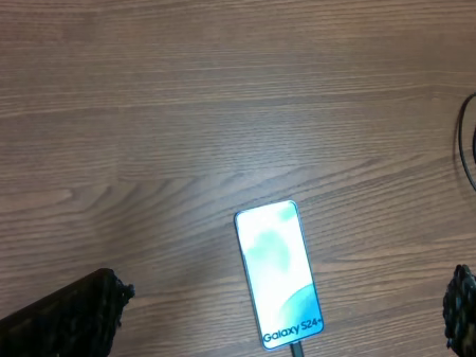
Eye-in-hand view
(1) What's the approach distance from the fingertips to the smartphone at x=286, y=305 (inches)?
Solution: 8.4 in
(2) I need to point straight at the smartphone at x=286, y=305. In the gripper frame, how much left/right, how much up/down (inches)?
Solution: 0.1 in to the left and 9.7 in down
